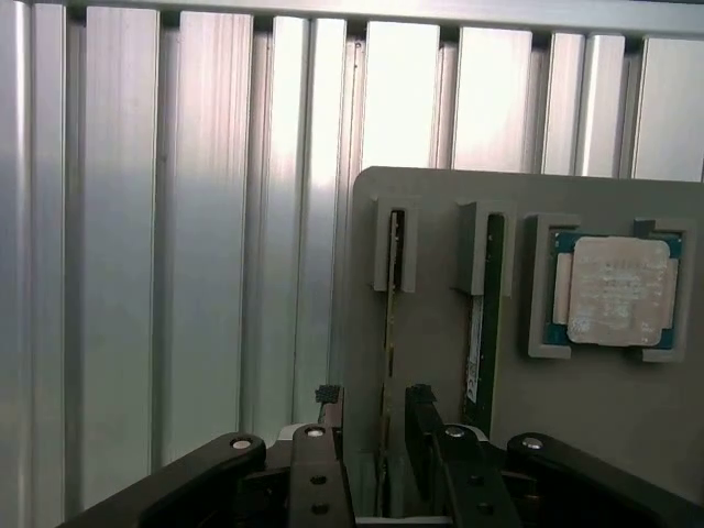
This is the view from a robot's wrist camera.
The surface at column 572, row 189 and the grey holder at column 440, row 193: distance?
5.5 cm

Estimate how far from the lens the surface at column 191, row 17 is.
18.3 cm

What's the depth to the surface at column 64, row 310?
19.0 cm

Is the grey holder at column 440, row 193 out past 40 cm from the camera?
no

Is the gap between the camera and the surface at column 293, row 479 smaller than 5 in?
yes

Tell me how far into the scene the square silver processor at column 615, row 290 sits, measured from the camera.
17.0 cm

